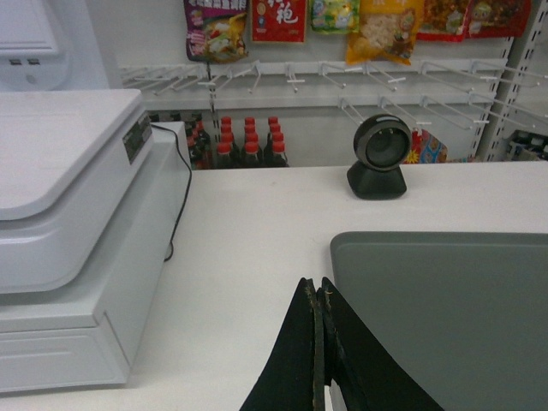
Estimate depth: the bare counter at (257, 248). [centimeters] 47.9cm
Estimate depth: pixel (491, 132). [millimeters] 1153mm
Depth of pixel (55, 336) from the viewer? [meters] 0.259m
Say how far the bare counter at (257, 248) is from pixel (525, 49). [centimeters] 106.4cm
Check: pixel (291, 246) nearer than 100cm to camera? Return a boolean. True
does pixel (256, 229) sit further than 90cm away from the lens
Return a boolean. False
